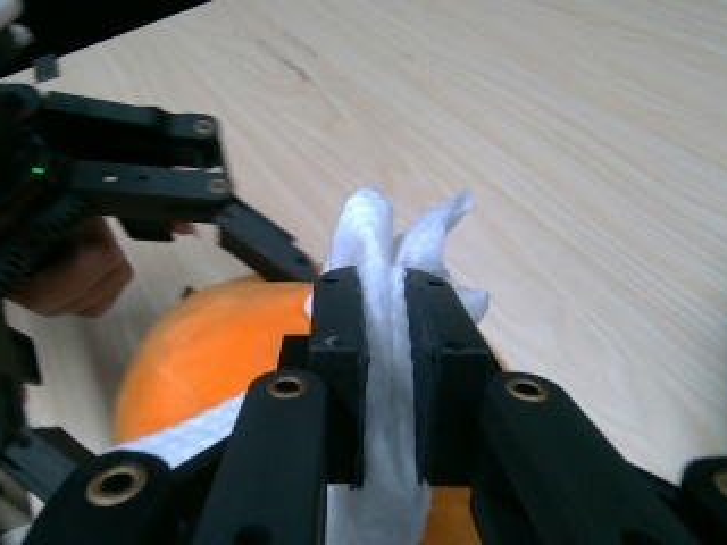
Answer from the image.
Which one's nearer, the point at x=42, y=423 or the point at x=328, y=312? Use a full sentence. Of the point at x=328, y=312 and the point at x=42, y=423, the one nearer the lens is the point at x=328, y=312.
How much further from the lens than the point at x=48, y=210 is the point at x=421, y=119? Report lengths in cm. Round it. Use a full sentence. Compared with the point at x=48, y=210, the point at x=421, y=119 is farther from the lens by 21 centimeters.
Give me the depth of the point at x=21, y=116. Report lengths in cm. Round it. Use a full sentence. The depth of the point at x=21, y=116 is 14 centimeters.
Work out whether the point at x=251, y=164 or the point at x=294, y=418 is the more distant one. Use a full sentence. In terms of distance to the camera, between the point at x=251, y=164 and the point at x=294, y=418 the larger belongs to the point at x=251, y=164.
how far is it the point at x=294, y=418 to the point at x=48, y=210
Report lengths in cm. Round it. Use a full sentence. The point at x=294, y=418 and the point at x=48, y=210 are 12 centimeters apart.
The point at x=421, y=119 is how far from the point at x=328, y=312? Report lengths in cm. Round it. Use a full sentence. A straight line from the point at x=328, y=312 to the point at x=421, y=119 would be 30 centimeters long.
